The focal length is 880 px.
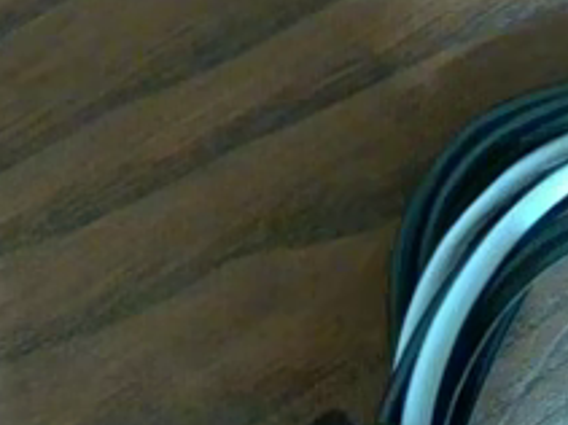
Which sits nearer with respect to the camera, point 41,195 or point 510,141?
point 510,141

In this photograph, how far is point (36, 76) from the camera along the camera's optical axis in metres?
0.125

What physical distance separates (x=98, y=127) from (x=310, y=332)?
3.9cm

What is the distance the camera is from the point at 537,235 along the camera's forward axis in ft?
0.341

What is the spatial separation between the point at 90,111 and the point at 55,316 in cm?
2.8

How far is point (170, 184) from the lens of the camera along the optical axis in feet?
0.405

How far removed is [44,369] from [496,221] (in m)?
0.065

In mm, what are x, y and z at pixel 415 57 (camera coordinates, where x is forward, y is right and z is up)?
(116, 18, 21)

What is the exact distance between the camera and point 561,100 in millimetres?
103

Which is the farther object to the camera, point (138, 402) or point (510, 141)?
point (138, 402)

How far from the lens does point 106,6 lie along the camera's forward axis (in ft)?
0.403

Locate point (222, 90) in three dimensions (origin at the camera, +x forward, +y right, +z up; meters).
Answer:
(0.121, -0.008, 0.016)

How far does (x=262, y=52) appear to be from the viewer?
12.0 centimetres

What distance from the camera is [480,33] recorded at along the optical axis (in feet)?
0.375

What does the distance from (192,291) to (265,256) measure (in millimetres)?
11

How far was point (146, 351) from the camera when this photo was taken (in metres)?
0.126

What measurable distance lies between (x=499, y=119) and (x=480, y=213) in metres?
0.013

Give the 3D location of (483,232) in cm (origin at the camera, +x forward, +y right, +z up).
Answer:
(10.3, 2.4, -0.3)

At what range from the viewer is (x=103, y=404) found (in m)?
0.128
